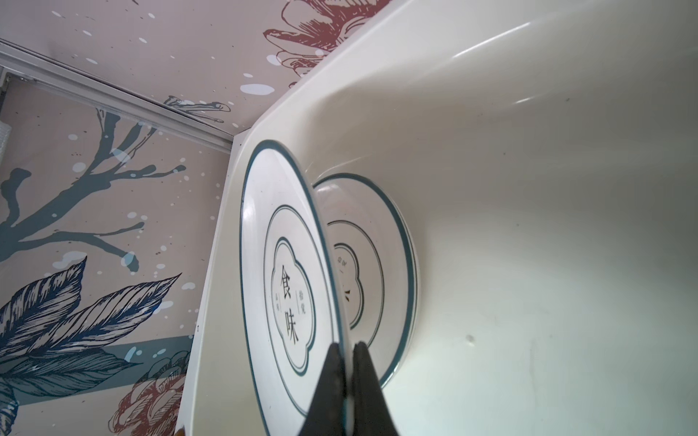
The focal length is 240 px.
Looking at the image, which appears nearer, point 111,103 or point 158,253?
point 111,103

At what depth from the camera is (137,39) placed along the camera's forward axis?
32.8cm

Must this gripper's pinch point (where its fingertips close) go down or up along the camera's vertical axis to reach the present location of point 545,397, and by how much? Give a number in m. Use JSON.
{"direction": "down", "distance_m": 0.036}

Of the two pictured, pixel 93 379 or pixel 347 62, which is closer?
pixel 347 62

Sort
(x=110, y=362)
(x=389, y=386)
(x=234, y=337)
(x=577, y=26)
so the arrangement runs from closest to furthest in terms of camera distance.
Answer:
1. (x=577, y=26)
2. (x=389, y=386)
3. (x=234, y=337)
4. (x=110, y=362)

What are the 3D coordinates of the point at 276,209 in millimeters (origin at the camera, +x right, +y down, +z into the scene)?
(-47, -3, 163)

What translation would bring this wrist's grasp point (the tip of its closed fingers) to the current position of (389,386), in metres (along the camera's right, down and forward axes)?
(0.033, 0.073, 0.093)

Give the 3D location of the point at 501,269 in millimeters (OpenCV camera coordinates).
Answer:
(92, 31, 147)

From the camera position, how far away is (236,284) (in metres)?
0.273

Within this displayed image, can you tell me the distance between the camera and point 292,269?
0.149 meters

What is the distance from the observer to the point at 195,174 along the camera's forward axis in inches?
23.19

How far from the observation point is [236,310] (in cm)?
27.1

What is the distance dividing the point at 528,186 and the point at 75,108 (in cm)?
70.3

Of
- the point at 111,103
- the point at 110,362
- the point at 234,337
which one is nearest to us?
the point at 234,337

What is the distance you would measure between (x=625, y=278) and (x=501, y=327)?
0.195ft

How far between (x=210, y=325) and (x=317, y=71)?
0.250 metres

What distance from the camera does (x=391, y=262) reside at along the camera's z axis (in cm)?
18.6

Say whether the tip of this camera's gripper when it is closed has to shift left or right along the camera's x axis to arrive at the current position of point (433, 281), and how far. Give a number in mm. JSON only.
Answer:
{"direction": "right", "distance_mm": 63}

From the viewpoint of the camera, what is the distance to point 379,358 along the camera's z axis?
178 mm

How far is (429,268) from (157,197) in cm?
60.8

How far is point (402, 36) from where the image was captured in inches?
5.23

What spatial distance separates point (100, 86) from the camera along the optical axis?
17.68 inches

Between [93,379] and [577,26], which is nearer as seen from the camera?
[577,26]

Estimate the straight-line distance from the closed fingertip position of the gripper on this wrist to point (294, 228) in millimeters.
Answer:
71

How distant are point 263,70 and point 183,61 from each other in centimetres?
12.6

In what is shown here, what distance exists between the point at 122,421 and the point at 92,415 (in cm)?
5.6

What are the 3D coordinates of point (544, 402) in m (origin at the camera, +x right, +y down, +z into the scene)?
(0.099, 0.089, 0.123)
